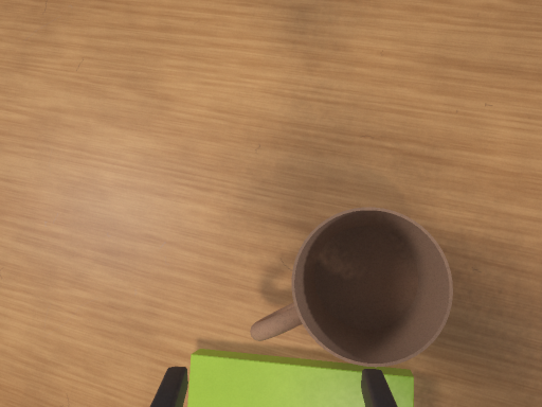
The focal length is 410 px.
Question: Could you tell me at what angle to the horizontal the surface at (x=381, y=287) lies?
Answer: Roughly 0 deg.

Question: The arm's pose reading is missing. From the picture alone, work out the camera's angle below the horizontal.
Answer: Roughly 77 deg.

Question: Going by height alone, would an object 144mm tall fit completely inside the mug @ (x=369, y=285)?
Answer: No.

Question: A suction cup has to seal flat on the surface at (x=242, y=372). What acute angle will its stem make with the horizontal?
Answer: Roughly 90 deg.

